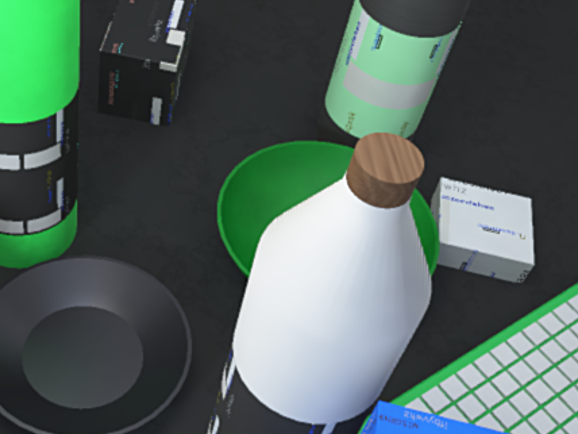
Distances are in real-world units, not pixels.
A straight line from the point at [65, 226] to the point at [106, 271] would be 0.05 m long.
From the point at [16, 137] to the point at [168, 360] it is 0.19 m.
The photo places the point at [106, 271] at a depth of 0.67 m.
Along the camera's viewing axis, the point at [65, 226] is 0.67 m out.
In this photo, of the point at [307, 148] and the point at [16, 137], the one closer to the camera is the point at [16, 137].
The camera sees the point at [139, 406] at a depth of 0.60 m.
